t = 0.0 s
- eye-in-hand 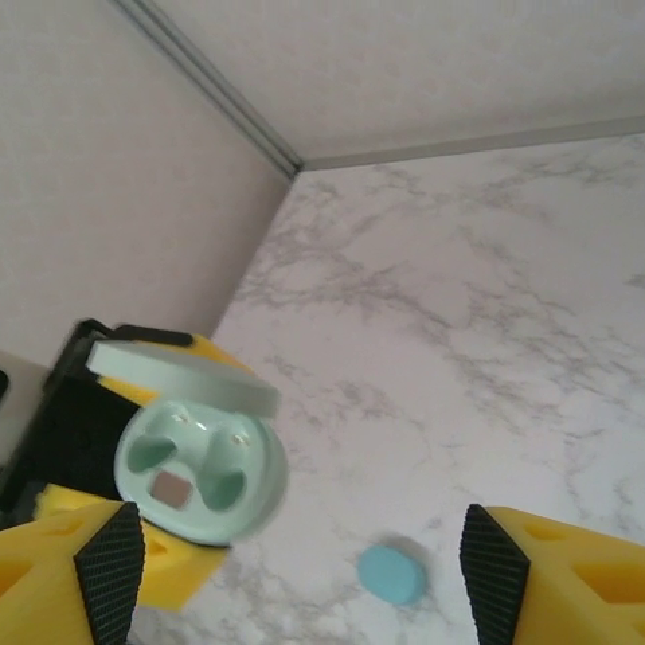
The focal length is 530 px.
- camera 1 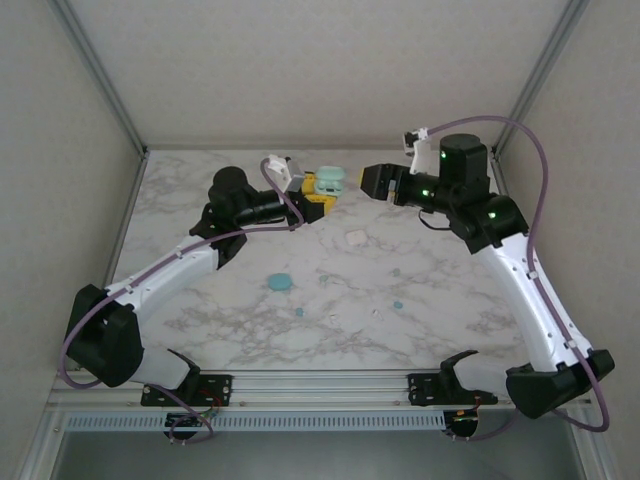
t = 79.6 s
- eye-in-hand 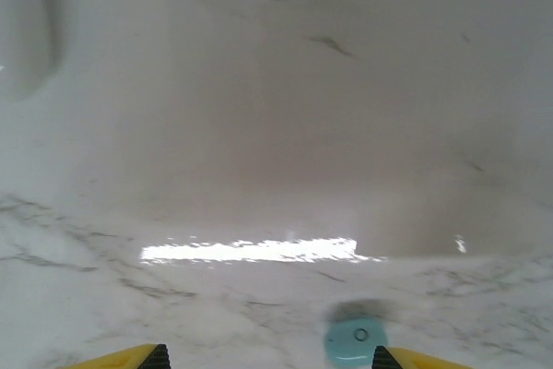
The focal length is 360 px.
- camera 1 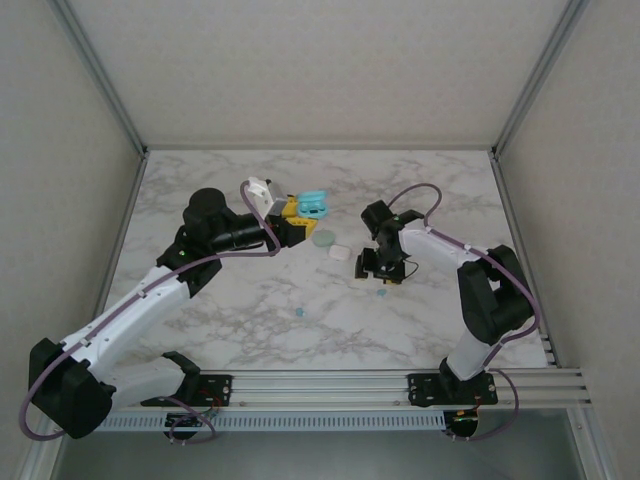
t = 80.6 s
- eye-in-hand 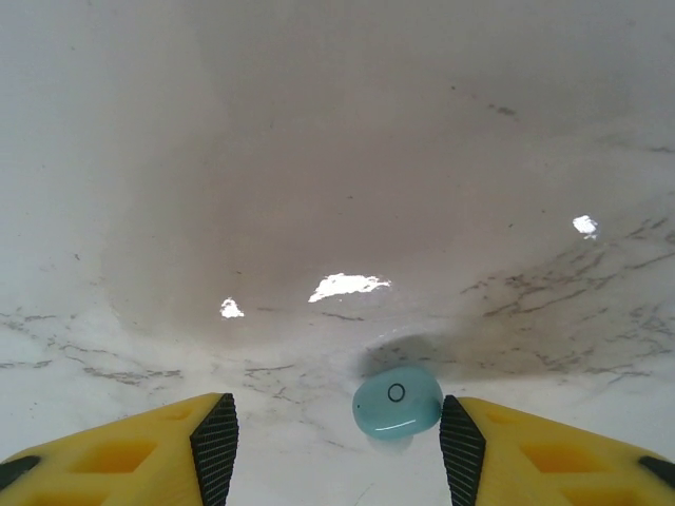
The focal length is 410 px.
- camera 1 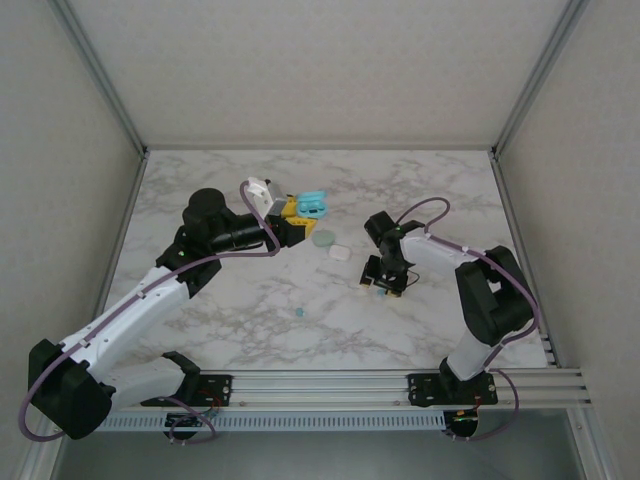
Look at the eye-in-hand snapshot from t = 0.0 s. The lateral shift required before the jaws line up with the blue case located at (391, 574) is 75 millimetres right.
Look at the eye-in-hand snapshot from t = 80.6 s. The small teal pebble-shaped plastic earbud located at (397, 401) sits 13 millimetres from the gripper's fingertips.
